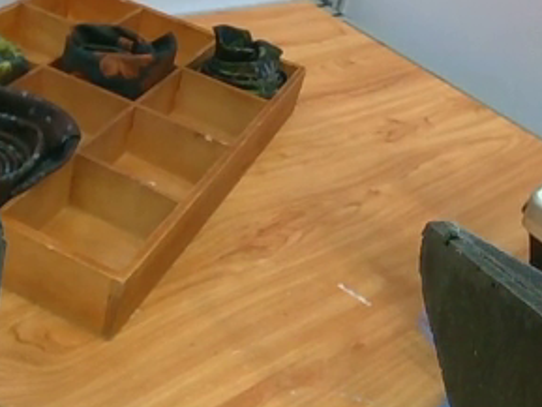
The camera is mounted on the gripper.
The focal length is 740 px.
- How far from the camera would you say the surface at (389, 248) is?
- About 0.571 m from the camera.
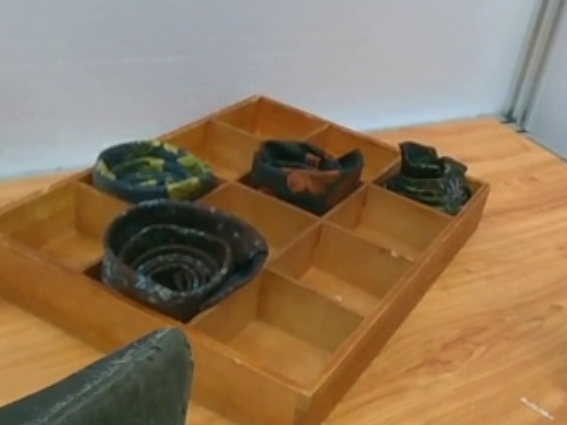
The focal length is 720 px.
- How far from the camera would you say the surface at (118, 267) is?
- About 0.445 m from the camera.
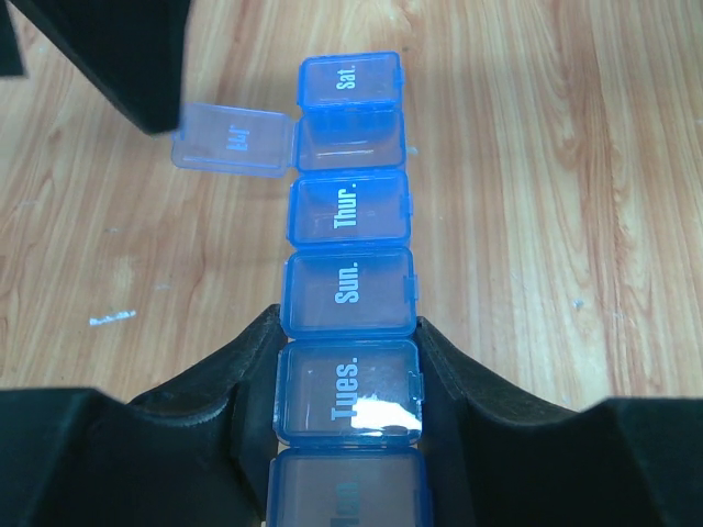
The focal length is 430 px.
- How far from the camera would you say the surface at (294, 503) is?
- About 0.102 m from the camera.
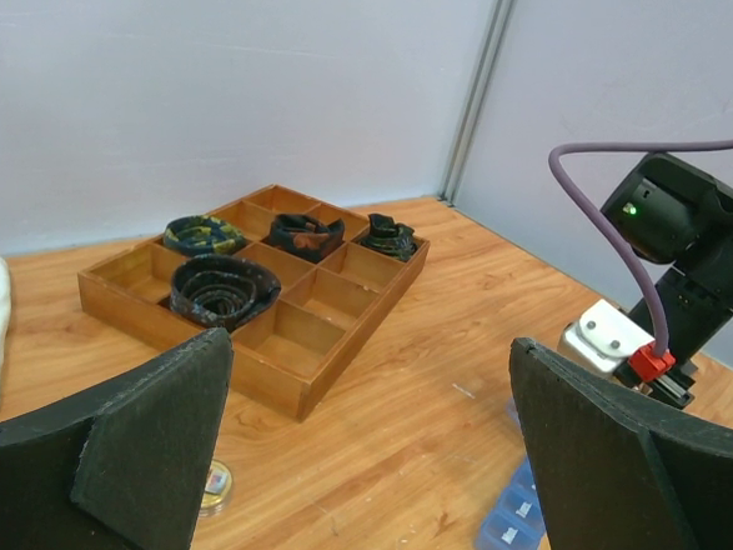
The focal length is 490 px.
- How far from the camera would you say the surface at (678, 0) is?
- About 0.690 m from the camera.
